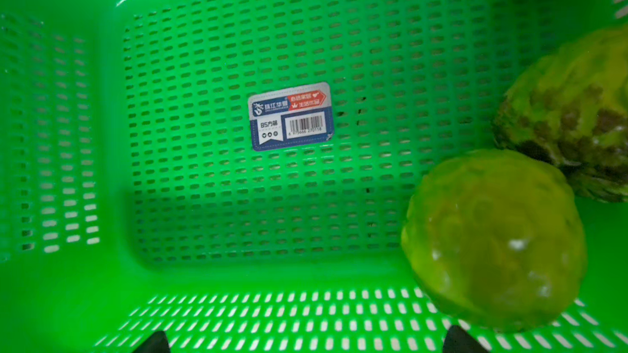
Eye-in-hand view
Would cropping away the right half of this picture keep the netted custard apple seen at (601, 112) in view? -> no
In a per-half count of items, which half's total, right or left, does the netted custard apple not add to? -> left
